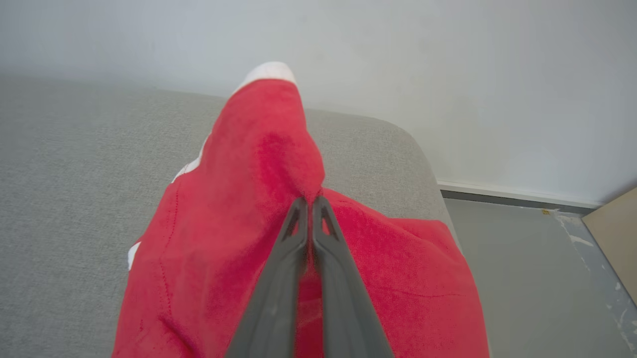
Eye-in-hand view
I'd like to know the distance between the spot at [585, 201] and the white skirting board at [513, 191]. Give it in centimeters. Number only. 23.5
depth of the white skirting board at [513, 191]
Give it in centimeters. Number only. 64.9
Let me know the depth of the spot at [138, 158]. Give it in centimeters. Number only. 28.8
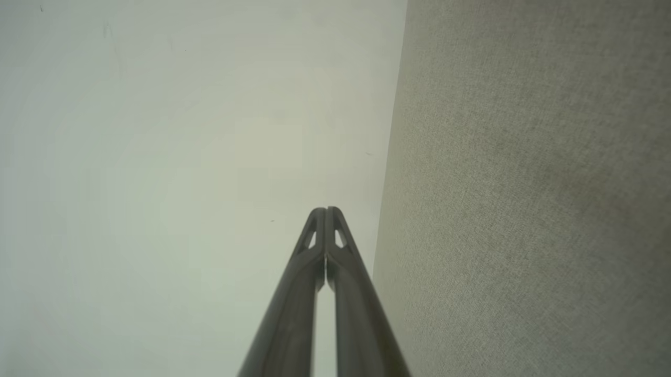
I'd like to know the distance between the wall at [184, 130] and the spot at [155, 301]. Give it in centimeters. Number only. 47.9
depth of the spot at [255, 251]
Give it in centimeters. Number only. 65.0
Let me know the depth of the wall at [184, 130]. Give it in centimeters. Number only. 54.6
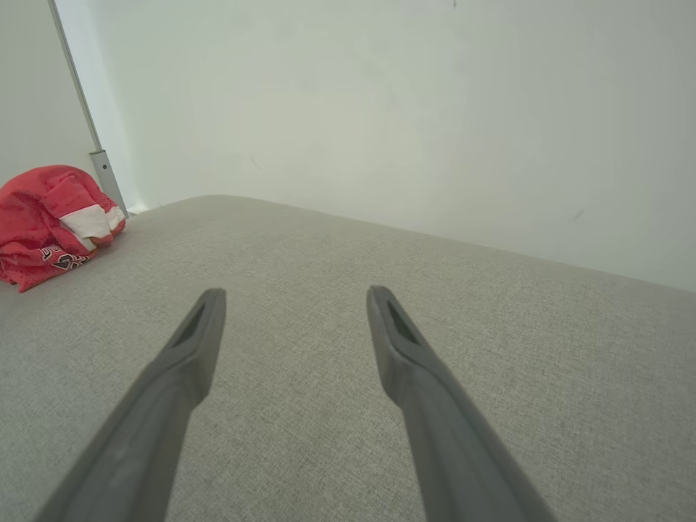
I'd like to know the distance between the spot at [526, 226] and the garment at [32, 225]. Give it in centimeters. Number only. 60.8
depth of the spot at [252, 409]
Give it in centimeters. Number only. 20.2
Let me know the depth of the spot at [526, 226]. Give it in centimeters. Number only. 51.7
